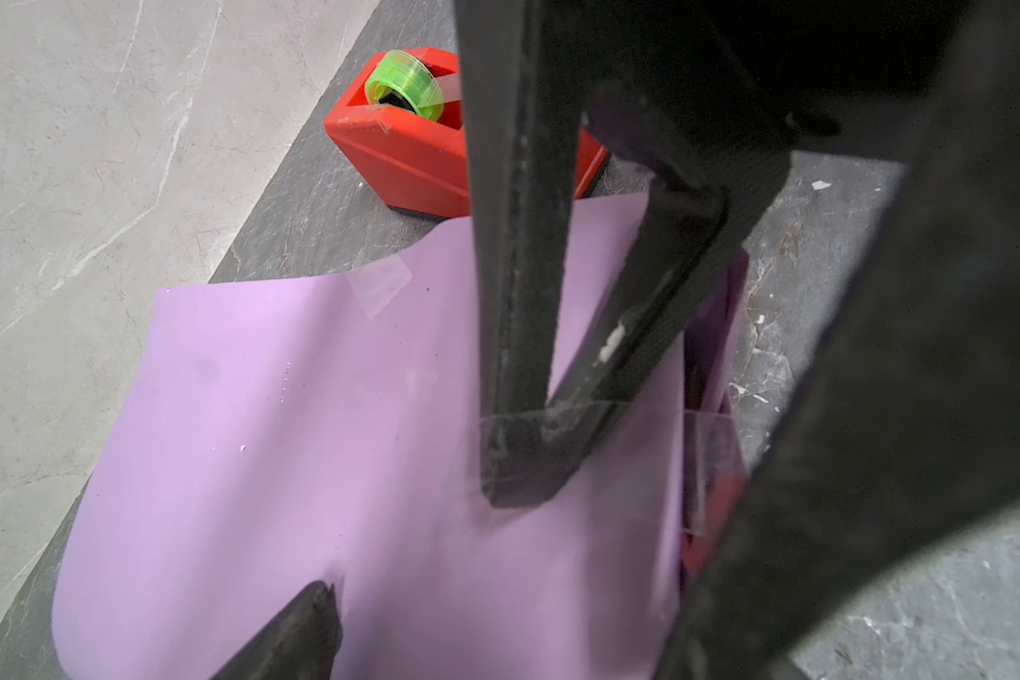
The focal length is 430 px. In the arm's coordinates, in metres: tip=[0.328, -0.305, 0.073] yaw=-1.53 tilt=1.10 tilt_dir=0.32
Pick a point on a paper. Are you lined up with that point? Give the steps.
Paper: at (306, 427)
Spot straight below the gripper: (504, 615)
Offset right in the picture ≈ -0.057 m
Offset up in the picture ≈ 0.048 m
Picture right, in the arm's axes = (cos(yaw), sin(yaw)) = (cos(-1.53), sin(-1.53)) = (0.041, -0.999)
Picture up, in the arm's axes = (-sin(yaw), cos(yaw)) = (0.999, 0.041)
Move = offset right * picture right + offset up * picture up = -0.057 * (0.041, -0.999) + 0.048 * (0.999, 0.041) = (0.046, 0.059) m
Target = tip + move = (0.328, -0.305) + (0.046, 0.059) = (0.374, -0.246) m
Length of the move = sqrt(0.046^2 + 0.059^2) = 0.075 m
Lined up (within 0.02 m)? 0.075 >= 0.02, so no
